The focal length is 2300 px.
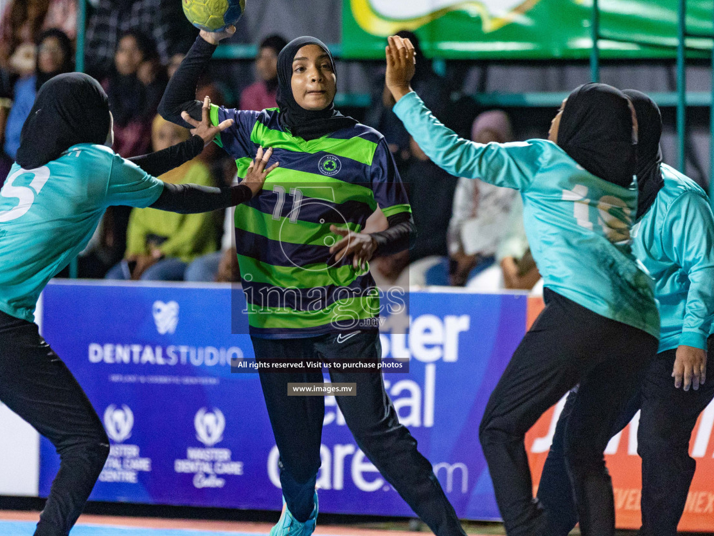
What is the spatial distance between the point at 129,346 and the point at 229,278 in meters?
1.45

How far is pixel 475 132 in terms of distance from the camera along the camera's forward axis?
17120 mm

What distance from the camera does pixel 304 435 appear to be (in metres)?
9.60

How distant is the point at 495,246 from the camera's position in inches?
642

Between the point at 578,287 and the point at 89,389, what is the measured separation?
681cm

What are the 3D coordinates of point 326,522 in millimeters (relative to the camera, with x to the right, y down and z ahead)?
(-196, 1611, 14602)

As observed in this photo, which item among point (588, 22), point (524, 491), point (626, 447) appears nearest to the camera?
point (524, 491)

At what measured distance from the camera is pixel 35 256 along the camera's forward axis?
896cm

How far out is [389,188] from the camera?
9436 millimetres

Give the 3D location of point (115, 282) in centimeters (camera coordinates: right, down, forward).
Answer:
(-156, 9, 1488)

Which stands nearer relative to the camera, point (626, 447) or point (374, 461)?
point (374, 461)

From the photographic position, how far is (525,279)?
15473 mm

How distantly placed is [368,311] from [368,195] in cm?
50

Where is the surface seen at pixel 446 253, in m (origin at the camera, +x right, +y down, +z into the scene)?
(0.65, -0.11, 16.89)

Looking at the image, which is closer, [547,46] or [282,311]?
[282,311]

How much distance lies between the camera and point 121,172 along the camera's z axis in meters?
9.08

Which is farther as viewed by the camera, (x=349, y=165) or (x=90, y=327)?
(x=90, y=327)

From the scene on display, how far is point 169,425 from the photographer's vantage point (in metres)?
14.5

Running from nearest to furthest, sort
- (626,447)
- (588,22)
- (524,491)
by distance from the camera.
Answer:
(524,491) < (626,447) < (588,22)

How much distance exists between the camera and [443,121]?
17.0m

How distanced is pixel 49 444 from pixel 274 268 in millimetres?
5413

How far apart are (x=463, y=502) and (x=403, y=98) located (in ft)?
18.0

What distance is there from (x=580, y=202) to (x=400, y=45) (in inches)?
37.4
